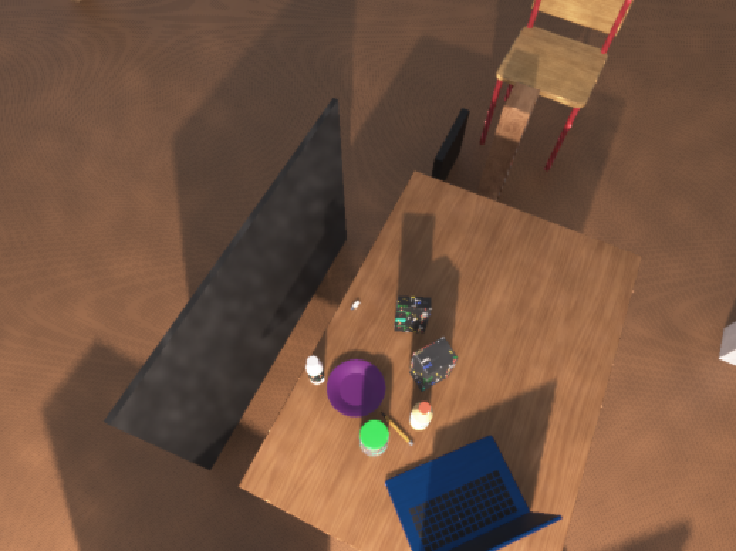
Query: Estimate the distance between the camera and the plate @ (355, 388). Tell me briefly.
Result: It's about 1.44 m away.
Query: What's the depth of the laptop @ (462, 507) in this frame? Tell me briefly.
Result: Approximately 1.27 m.
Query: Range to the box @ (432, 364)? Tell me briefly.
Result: Close to 1.30 m.
